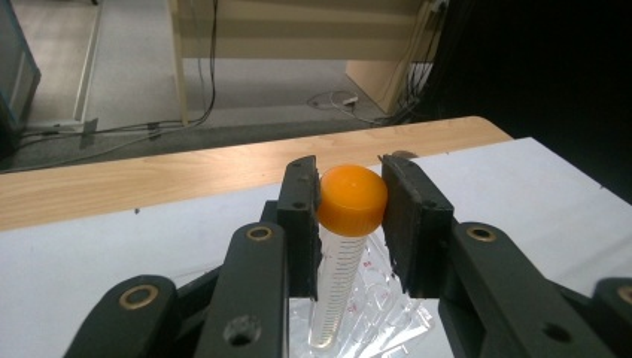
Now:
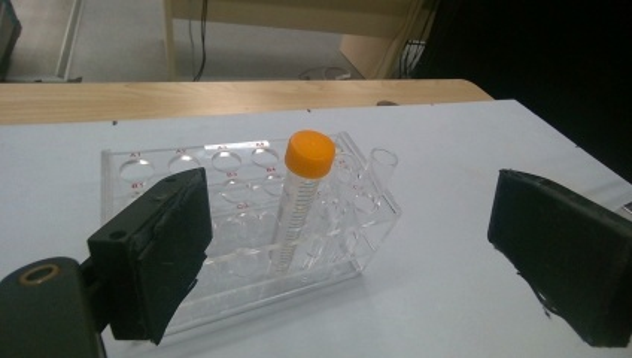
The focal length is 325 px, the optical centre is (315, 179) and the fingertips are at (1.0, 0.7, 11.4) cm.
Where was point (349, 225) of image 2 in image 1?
[380, 348]
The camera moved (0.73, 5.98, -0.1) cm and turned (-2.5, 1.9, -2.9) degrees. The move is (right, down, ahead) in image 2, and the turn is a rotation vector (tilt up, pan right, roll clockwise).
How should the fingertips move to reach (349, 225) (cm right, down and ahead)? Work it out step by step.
Match in image 1: (380, 348)
Lens distortion: small
Corrected for the turn = (380, 348) rotated by (2.5, -1.9, 2.9) degrees = (360, 332)
Parallax in y = 332 - 225 = 107 px
Pixels from centre = 332 - 179 = 153 px
Depth = (focal length · move down - pixels from centre · move ahead) / parallax = (325 · 5.98 - 153 · (-0.1)) / 107 = (1943.5 - (-15.3)) / 107 = 1958.8 / 107 = 18.3 cm
Right of the camera = (x - centre x) · depth / focal length = (349 - 315) · 18.3 / 325 = 1.9 cm
Down from the camera = (y - centre y) · depth / focal length = (225 - 179) · 18.3 / 325 = 2.6 cm
Offset = (right, down, depth) - fingertips = (1.9, 2.6, 18.3) - (1.0, 0.7, 11.4) = (0.9, 1.9, 6.9) cm
If I closed now, would that point be between the fingertips? no
